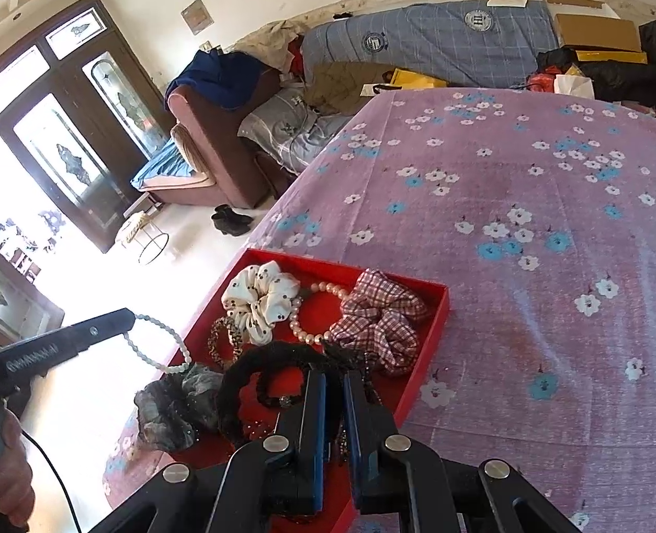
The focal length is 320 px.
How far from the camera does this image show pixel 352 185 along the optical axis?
445 mm

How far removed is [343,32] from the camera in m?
1.48

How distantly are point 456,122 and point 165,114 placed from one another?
3706 millimetres

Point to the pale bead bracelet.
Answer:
[158,342]

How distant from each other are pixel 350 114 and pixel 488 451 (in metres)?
1.57

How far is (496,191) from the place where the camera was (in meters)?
0.34

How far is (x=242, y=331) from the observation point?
30.5 cm

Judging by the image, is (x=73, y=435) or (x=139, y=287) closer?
(x=73, y=435)

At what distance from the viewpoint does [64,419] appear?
1.50 metres

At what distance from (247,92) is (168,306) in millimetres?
1340

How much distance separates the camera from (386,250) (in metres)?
0.34

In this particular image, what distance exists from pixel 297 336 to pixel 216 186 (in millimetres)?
1918

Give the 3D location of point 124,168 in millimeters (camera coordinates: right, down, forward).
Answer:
(-2197, -1123, 2886)

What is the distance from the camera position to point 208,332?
0.33 meters

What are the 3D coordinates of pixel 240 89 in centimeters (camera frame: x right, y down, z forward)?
(-48.4, -100.0, 156.1)

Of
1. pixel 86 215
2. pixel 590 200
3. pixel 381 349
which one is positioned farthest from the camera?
pixel 86 215

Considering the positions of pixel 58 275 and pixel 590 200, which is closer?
pixel 590 200

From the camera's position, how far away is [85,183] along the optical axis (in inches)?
101.26
